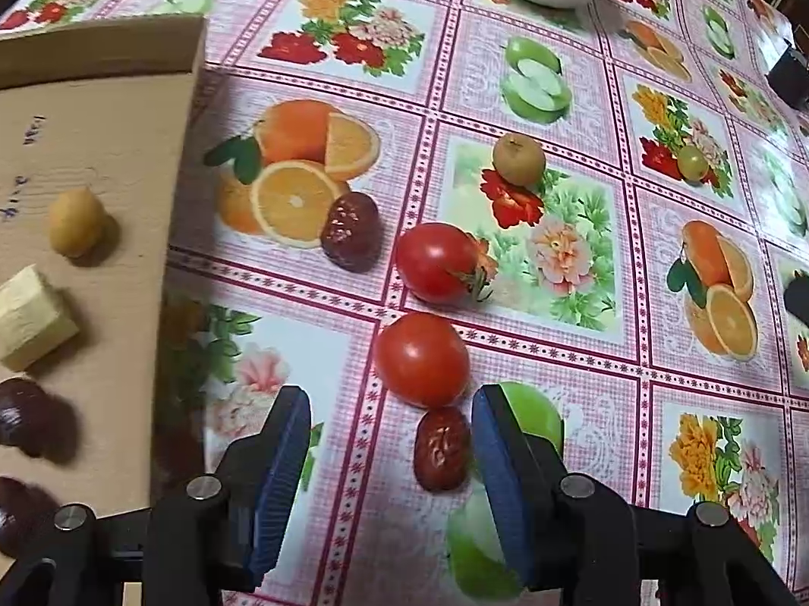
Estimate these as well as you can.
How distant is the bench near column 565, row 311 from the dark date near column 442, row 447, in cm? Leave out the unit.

9.1

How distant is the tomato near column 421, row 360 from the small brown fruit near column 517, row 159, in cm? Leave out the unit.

11.5

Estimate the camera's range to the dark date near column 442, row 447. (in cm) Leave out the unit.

15.1

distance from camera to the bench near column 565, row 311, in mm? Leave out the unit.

203

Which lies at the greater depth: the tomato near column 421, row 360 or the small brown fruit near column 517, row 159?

small brown fruit

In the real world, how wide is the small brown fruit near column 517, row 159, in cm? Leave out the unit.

2.7

